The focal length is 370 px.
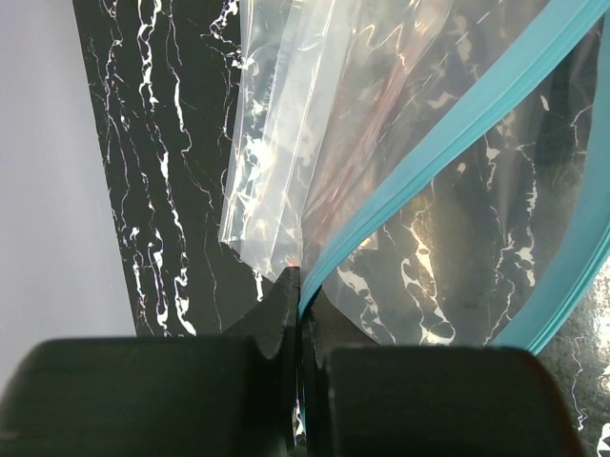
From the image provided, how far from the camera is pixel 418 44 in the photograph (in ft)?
0.829

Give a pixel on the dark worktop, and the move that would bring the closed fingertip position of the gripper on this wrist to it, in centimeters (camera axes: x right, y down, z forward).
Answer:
[172,190], offset (-14.3, -6.4, 25.1)

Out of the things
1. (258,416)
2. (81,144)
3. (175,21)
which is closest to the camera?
(258,416)

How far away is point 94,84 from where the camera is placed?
0.437 metres

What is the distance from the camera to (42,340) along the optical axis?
434 mm

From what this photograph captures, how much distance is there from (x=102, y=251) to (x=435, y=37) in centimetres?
45.2

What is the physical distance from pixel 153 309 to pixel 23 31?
36.0 centimetres

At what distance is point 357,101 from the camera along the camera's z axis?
0.918 ft

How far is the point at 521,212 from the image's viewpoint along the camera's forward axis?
0.240m

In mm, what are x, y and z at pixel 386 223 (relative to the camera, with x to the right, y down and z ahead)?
(62, -7, 288)

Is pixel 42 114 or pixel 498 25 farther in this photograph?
pixel 42 114

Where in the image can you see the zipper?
(448, 143)

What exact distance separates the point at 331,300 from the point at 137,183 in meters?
0.267

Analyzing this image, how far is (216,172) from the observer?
0.365 metres

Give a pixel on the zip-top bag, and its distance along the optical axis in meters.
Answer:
(448, 276), 0.271 meters

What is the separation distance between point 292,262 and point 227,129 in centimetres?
13.8

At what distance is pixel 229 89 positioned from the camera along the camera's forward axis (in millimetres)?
340

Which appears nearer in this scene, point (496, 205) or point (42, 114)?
point (496, 205)

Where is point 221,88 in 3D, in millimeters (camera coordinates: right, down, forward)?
(-79, -134, 344)

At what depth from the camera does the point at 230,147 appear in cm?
35.0
